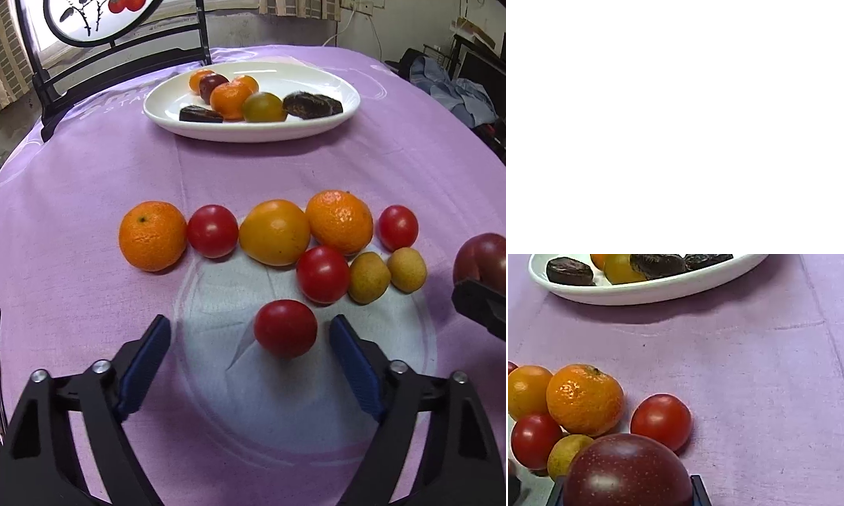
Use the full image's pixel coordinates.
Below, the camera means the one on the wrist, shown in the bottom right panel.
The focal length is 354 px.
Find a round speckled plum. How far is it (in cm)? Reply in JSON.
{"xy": [628, 494], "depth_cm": 9.6}
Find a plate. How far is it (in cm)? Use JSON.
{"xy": [748, 258], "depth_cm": 23.2}
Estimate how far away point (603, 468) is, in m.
0.099
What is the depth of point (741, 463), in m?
0.163
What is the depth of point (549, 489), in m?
0.182
